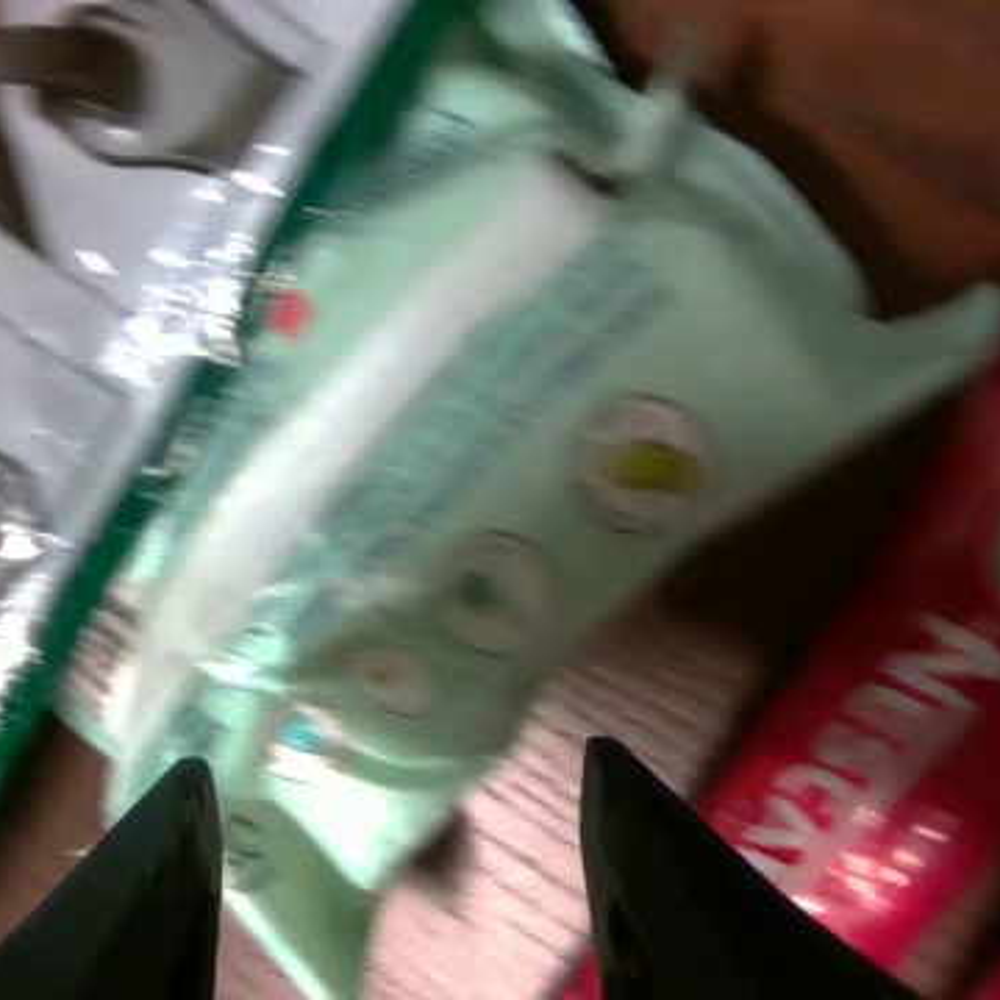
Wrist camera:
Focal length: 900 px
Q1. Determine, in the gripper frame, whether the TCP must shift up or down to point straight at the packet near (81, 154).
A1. up

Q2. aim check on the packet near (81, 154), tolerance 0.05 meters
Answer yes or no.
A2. no

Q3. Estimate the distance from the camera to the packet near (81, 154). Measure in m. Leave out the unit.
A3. 0.104

